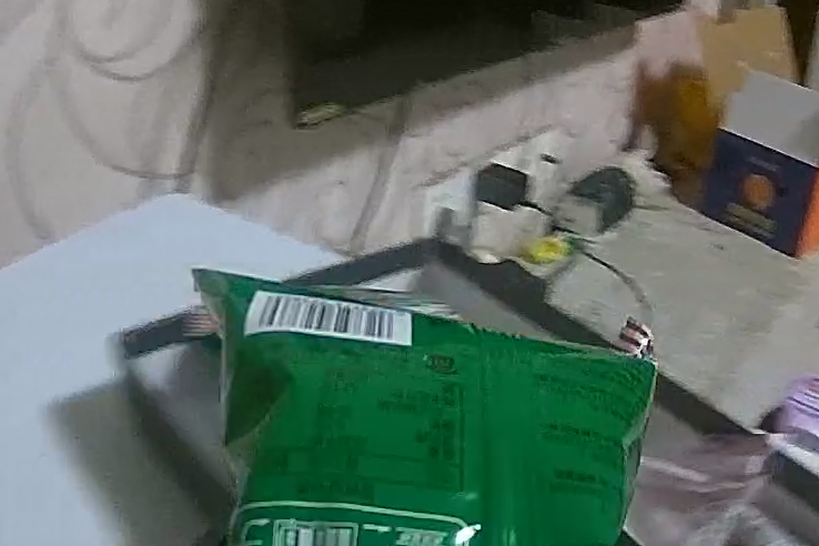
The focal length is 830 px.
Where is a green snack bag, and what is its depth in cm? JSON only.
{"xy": [436, 478], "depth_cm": 11.6}
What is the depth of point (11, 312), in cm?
40.1
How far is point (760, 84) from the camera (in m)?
1.255
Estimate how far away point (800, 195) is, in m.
1.251
